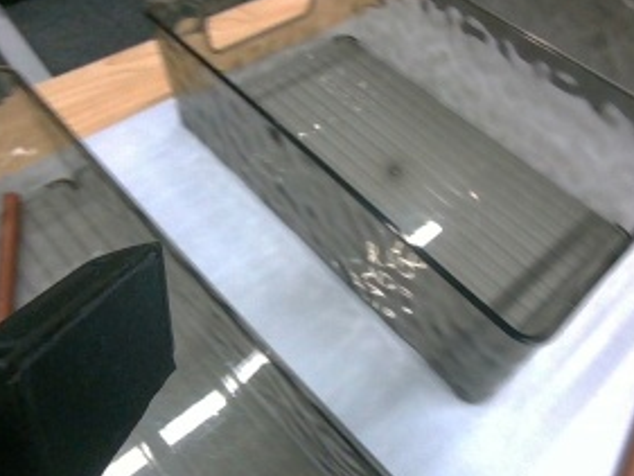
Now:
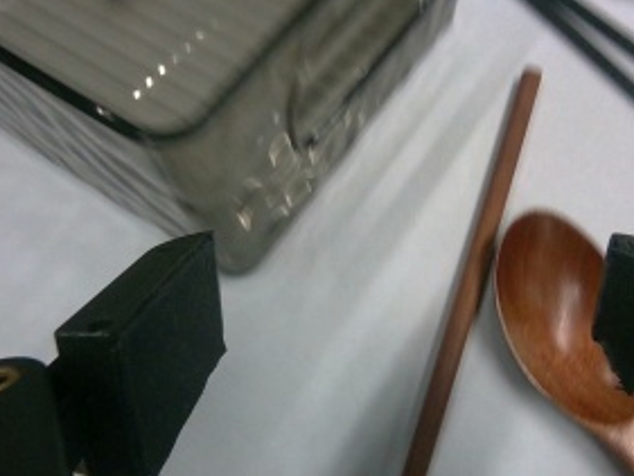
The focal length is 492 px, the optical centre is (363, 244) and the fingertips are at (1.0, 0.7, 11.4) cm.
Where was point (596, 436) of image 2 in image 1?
out of view
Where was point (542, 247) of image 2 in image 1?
out of view
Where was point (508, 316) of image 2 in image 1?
out of view
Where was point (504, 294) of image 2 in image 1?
out of view
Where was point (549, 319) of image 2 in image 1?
out of view
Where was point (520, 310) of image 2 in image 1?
out of view
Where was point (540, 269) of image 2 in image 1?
out of view
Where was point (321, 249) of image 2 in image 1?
[529, 396]
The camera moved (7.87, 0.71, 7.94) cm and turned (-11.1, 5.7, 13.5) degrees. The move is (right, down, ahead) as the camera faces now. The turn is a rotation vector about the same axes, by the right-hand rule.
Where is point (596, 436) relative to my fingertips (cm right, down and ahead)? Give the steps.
In image 1: out of view, so can't triangulate
Depth by eye ≈ 13.9 cm
Right of the camera = (x - centre x) * depth / focal length = (596 - 363) * 13.9 / 492 = 6.6 cm
Down from the camera = (y - centre y) * depth / focal length = (436 - 244) * 13.9 / 492 = 5.4 cm
Offset = (right, down, depth) - fingertips = (6.6, 5.4, 13.9) - (1.0, 0.7, 11.4) = (5.6, 4.7, 2.5) cm
Would the fingertips close on that exact spot? no
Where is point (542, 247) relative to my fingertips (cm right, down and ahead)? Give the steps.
In image 1: out of view, so can't triangulate
Depth by eye ≈ 15.2 cm
Right of the camera = (x - centre x) * depth / focal length = (542 - 363) * 15.2 / 492 = 5.5 cm
Down from the camera = (y - centre y) * depth / focal length = (247 - 244) * 15.2 / 492 = 0.1 cm
Offset = (right, down, depth) - fingertips = (5.5, 0.1, 15.2) - (1.0, 0.7, 11.4) = (4.5, -0.6, 3.8) cm
Would the fingertips close on that exact spot? no
